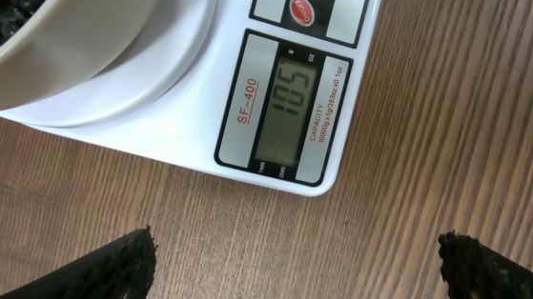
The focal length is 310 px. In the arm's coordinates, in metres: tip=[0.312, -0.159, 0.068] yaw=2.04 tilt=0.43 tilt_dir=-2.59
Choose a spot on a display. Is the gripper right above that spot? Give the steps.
Display: at (291, 95)
Spot straight below the gripper: (309, 195)
Offset right in the picture ≈ -0.010 m
Offset up in the picture ≈ 0.054 m
Picture right, in the arm's axes = (cos(yaw), sin(yaw)) = (cos(2.04), sin(2.04)) = (-0.452, 0.892)
Picture up, in the arm's axes = (-sin(yaw), cos(yaw)) = (-0.892, -0.452)
Move = offset right × picture right + offset up × picture up = -0.010 × (-0.452, 0.892) + 0.054 × (-0.892, -0.452) = (-0.044, -0.033) m
New position = tip + move = (0.312, -0.159) + (-0.044, -0.033) = (0.268, -0.192) m
Distance to move = √((-0.044)² + (-0.033)²) = 0.055 m
Lined up (within 0.02 m)? 0.055 ≥ 0.02, so no
